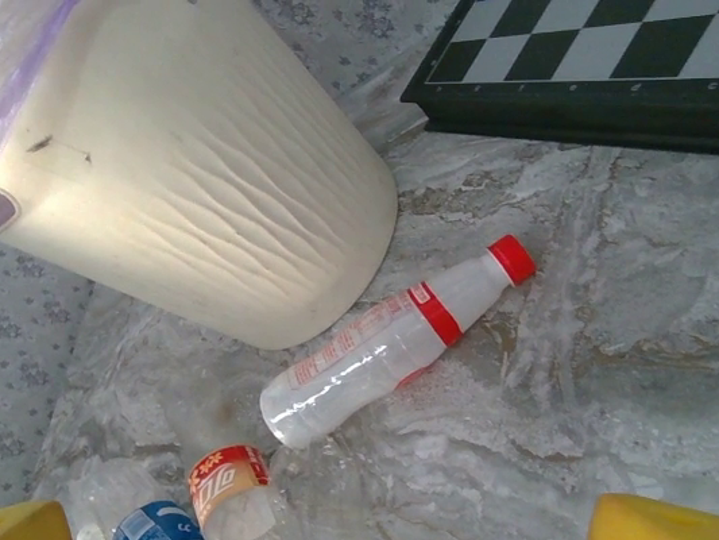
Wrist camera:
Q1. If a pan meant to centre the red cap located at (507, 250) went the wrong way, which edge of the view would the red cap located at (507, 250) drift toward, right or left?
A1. right

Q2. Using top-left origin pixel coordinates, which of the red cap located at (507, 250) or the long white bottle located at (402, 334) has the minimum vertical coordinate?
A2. the red cap

